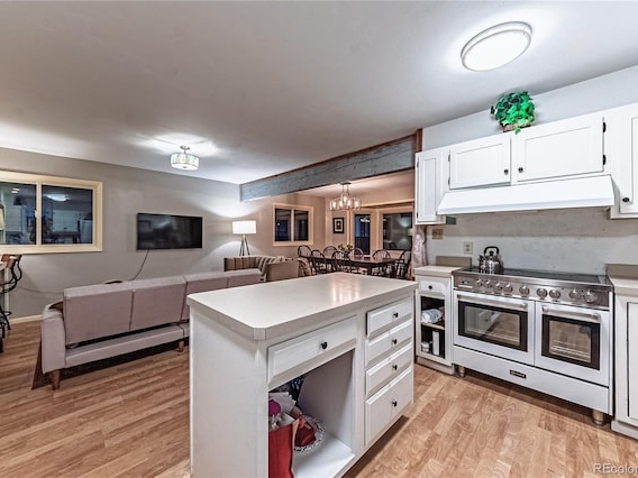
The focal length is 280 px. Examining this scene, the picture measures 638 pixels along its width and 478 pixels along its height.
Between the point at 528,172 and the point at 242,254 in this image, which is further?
the point at 242,254

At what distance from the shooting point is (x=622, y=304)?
5.88 feet

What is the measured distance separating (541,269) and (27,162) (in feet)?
20.6

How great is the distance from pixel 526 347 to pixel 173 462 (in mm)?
2445

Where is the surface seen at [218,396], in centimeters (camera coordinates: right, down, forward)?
(-43, 67, 116)

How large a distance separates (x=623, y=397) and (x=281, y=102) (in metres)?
3.17

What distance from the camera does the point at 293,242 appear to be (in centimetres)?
767

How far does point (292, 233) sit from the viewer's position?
769 centimetres

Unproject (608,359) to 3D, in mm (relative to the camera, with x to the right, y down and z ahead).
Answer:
(1816, 761, 1842)

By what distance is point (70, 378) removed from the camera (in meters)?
2.29

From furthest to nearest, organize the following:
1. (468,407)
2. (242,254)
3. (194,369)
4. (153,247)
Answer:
(242,254) → (153,247) → (468,407) → (194,369)

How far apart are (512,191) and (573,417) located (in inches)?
64.0

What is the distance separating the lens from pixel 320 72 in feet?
6.56

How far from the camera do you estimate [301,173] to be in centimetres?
476

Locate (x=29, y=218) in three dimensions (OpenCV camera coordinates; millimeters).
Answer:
(-4124, -297, 3757)

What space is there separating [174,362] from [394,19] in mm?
3178

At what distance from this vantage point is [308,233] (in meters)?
8.09

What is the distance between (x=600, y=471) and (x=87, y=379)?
11.6 feet

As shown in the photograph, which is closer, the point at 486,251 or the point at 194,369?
the point at 194,369

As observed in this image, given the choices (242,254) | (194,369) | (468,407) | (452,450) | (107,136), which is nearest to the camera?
(194,369)

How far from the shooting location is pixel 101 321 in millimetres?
2269

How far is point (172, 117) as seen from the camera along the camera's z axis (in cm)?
268
